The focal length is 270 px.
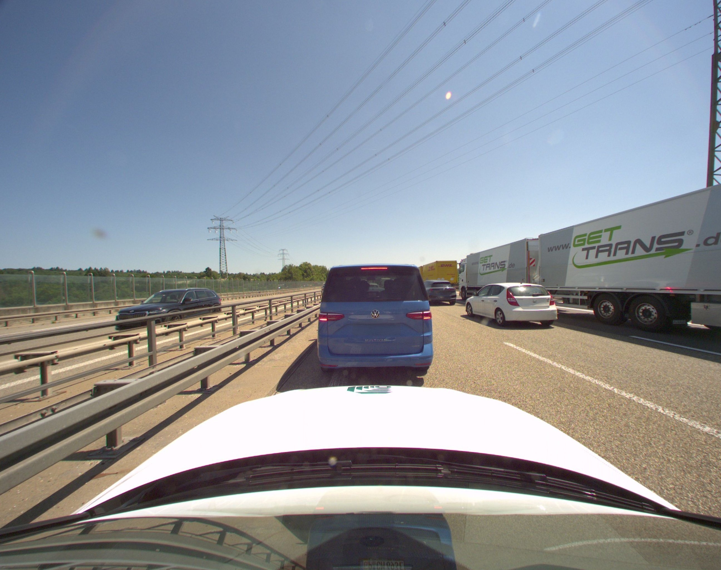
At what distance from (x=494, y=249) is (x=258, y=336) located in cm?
1620

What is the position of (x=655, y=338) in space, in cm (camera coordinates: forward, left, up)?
(690, -743, -139)

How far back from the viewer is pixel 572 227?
1052cm

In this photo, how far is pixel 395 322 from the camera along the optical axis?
418 cm

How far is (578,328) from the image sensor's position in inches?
332

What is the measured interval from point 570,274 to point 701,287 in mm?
4170

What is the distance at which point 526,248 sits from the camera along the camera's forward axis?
13.7 metres

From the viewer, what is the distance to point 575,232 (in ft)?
33.9

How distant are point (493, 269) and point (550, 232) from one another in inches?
229

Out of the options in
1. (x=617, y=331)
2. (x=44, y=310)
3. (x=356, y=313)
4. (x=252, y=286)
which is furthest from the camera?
(x=252, y=286)

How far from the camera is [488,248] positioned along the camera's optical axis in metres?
17.6

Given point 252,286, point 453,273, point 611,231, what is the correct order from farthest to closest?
point 252,286, point 453,273, point 611,231

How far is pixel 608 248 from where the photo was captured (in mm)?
8940

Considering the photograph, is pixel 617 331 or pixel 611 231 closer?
pixel 617 331

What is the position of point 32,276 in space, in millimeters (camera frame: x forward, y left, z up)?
(19285, 23829, 480)

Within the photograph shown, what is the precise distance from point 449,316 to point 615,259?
19.7 feet

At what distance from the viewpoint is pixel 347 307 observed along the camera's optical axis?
13.6ft

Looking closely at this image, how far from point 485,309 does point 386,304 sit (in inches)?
301

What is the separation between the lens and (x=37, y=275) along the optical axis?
765 inches

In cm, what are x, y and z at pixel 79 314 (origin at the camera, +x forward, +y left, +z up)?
(2192, 2324, -248)

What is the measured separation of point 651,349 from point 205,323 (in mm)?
10778

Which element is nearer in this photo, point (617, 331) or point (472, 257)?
point (617, 331)

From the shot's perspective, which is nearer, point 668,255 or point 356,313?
point 356,313
